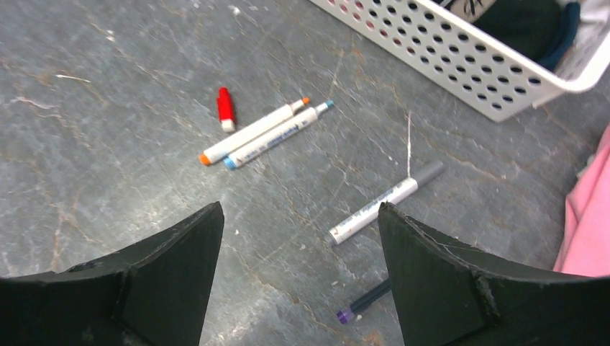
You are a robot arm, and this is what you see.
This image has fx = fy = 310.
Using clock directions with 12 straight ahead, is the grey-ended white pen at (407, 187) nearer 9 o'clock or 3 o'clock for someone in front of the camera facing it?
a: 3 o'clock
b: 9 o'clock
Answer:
b
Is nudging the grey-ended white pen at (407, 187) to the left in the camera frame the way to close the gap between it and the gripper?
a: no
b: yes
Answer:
b
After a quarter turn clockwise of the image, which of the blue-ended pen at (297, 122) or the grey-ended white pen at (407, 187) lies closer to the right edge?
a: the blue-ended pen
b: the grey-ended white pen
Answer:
a
